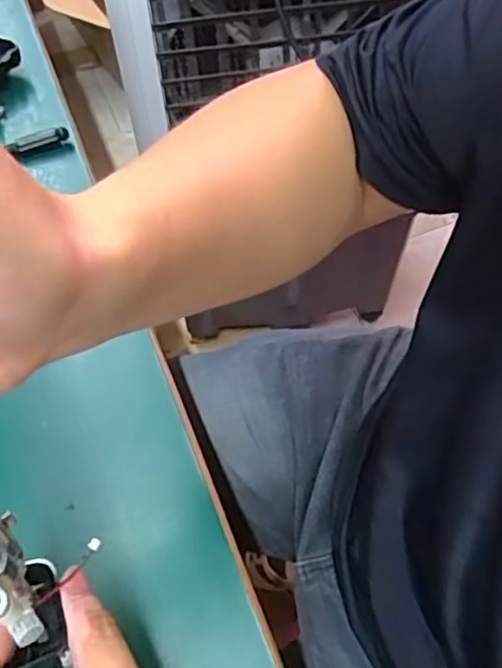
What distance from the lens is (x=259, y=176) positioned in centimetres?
27.6

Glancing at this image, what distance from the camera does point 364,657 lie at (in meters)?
0.480

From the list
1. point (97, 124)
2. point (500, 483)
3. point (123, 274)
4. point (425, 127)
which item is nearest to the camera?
point (123, 274)

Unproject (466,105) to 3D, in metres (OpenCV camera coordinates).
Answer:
(0.097, -0.103, 0.285)

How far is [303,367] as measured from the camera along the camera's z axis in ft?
1.876

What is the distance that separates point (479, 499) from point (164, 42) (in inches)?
22.46

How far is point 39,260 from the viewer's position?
0.157m

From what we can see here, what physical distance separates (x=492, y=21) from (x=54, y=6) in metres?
1.380

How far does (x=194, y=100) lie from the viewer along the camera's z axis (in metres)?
0.762

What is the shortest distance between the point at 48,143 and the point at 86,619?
15.13 inches

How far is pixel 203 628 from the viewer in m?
0.360

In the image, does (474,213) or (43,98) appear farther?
(43,98)

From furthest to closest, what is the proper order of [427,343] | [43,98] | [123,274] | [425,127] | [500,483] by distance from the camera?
[43,98] > [427,343] > [500,483] > [425,127] > [123,274]

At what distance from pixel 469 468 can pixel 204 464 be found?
0.155m

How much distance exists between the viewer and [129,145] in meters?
1.547

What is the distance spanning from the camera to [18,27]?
613 mm

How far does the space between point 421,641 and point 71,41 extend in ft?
5.797

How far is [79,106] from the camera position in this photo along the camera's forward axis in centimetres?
161.0

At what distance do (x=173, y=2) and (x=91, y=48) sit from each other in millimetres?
1264

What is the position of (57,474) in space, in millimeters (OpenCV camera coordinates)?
(-116, 83, 396)

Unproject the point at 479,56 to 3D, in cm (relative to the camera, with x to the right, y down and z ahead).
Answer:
(10.1, -12.3, 27.9)

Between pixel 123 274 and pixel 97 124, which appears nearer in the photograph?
pixel 123 274

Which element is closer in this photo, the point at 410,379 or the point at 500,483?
the point at 500,483
